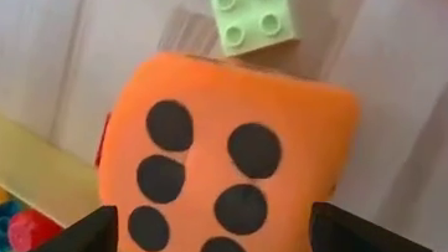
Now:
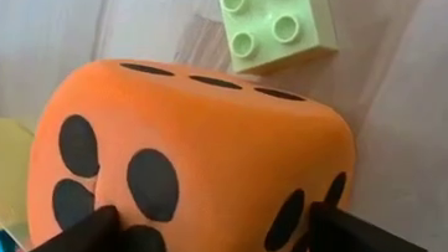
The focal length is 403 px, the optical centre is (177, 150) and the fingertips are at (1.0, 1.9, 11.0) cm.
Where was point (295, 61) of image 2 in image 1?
[271, 47]
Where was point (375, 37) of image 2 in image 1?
[328, 32]
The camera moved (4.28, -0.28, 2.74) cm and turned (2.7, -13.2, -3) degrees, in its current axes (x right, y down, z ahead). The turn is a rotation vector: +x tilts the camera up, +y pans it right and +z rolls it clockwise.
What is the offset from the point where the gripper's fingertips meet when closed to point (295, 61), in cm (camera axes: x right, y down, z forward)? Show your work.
Match in image 1: (271, 47)
Lens distortion: small
Without the rotation = (271, 47) rotated by (-2.7, 13.2, 3) degrees = (380, 67)
Parallax in x = 380 − 295 = 85 px
Pixels from centre = 380 − 177 = 203 px
Depth = (focal length × move right − pixels from centre × move ahead) ÷ parallax = (403 × 4.28 − 203 × 2.74) ÷ 85 = (1724.84 − 556.22) ÷ 85 = 1168.62 ÷ 85 = 13.7 cm
Right of the camera = (x − centre x) × depth ÷ focal length = (295 − 177) × 13.7 ÷ 403 = 4.0 cm
Down from the camera = (y − centre y) × depth ÷ focal length = (61 − 150) × 13.7 ÷ 403 = -3.0 cm
From the fingertips = (right, down, depth) − fingertips = (4.0, -3.0, 13.7) − (1.0, 1.9, 11.0) = (3.0, -4.9, 2.7) cm
Between the fingers? no
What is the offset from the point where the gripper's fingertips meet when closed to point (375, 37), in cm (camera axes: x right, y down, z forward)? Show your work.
Match in image 1: (328, 32)
Lens distortion: small
Without the rotation = (328, 32) rotated by (-2.7, 13.2, 3) degrees = (450, 50)
Parallax in x = 450 − 375 = 75 px
Pixels from centre = 450 − 177 = 273 px
Depth = (focal length × move right − pixels from centre × move ahead) ÷ parallax = (403 × 4.28 − 273 × 2.74) ÷ 75 = (1724.84 − 748.02) ÷ 75 = 976.82 ÷ 75 = 13.0 cm
Right of the camera = (x − centre x) × depth ÷ focal length = (375 − 177) × 13.0 ÷ 403 = 6.4 cm
Down from the camera = (y − centre y) × depth ÷ focal length = (37 − 150) × 13.0 ÷ 403 = -3.6 cm
From the fingertips = (right, down, depth) − fingertips = (6.4, -3.6, 13.0) − (1.0, 1.9, 11.0) = (5.4, -5.5, 2.0) cm
Between the fingers? no
